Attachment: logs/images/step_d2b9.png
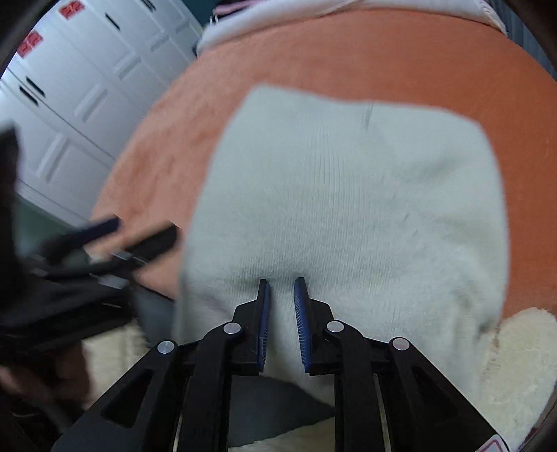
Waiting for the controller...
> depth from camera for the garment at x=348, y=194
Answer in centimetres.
approximately 13.3cm
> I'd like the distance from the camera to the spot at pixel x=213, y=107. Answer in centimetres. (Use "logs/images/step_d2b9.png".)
approximately 34.4cm
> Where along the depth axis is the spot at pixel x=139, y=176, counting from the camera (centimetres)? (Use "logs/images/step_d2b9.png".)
approximately 34.6cm
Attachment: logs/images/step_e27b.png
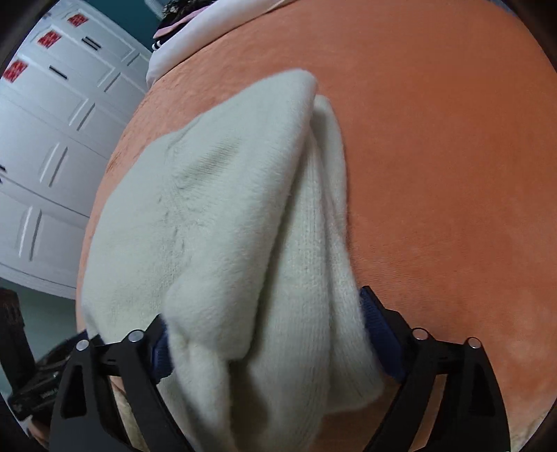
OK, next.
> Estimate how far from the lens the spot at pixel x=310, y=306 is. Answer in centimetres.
approximately 7.8cm
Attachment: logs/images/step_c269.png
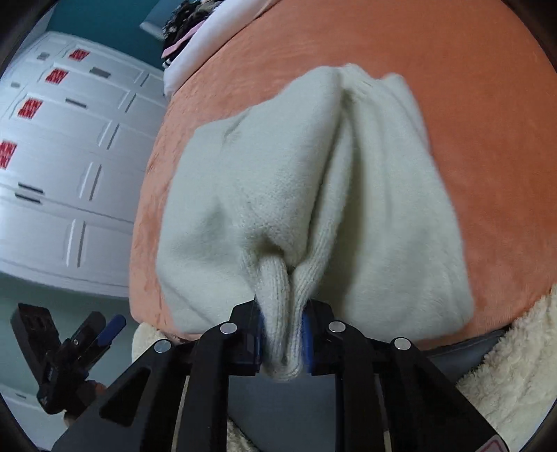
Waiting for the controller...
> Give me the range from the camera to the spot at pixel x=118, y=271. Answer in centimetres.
approximately 98.5cm
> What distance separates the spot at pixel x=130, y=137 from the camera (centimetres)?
approximately 115.3cm
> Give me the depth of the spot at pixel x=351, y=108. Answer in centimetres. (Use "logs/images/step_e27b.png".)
approximately 14.2cm
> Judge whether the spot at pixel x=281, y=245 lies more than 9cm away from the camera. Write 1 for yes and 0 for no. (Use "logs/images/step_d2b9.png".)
1
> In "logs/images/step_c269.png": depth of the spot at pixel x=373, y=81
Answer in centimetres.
approximately 14.8cm
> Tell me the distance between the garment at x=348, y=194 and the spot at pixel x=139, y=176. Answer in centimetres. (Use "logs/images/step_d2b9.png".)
approximately 39.2cm
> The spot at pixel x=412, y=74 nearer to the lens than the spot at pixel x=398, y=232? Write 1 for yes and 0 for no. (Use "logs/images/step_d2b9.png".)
0
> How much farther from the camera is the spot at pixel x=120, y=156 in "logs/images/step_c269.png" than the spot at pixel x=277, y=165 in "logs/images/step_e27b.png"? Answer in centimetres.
100.0cm
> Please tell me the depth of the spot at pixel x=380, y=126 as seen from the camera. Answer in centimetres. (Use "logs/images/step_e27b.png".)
approximately 12.6cm
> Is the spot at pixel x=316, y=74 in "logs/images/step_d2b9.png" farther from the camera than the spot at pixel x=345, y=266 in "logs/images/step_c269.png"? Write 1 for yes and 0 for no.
1
